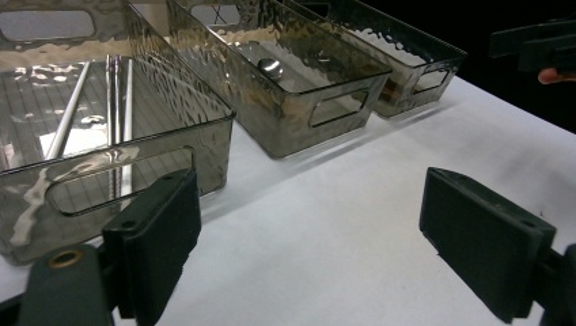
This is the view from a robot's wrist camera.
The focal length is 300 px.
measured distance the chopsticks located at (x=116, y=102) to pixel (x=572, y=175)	0.56 m
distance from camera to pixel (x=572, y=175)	0.38 m
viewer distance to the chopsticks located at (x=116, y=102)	0.31 m
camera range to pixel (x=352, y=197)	0.28 m
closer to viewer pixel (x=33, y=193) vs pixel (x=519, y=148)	pixel (x=33, y=193)
